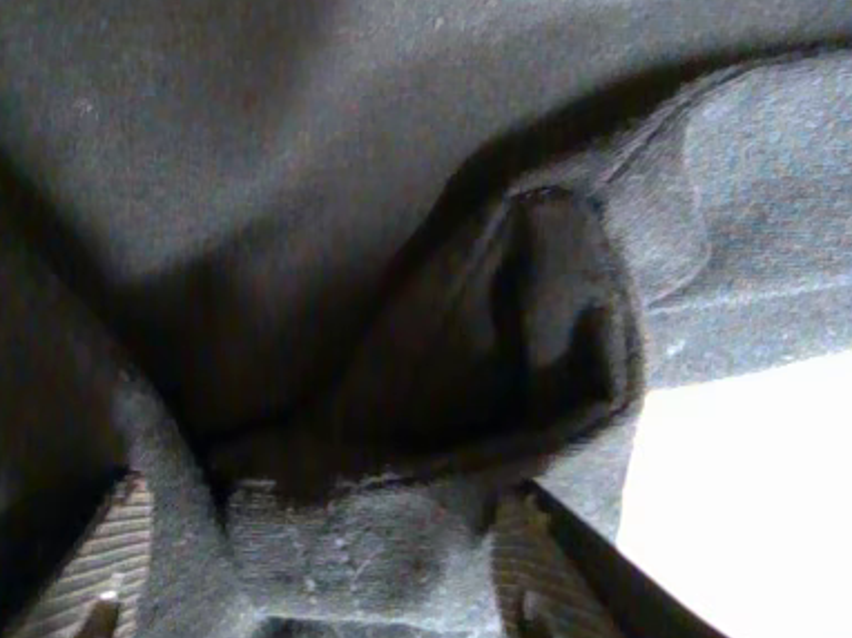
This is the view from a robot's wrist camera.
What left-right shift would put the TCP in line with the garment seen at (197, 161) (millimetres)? 17 mm left
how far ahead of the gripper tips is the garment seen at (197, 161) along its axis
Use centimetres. 3 cm
